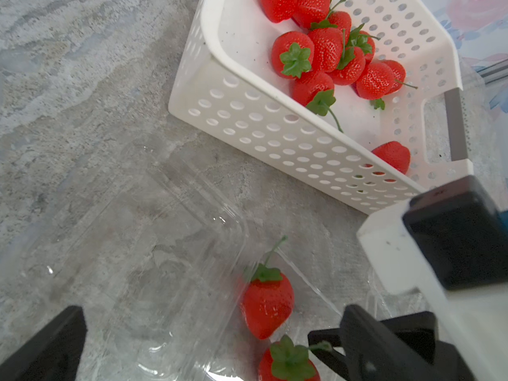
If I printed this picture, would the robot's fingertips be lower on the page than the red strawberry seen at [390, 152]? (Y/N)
Y

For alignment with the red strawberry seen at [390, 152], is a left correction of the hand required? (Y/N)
N

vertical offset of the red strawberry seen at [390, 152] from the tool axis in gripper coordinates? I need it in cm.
3.6 centimeters down

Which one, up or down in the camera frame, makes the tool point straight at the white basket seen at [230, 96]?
Up

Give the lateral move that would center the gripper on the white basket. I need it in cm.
0.9 centimeters right

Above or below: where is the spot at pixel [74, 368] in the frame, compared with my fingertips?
Below

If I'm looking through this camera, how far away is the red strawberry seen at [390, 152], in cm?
29.7 centimeters

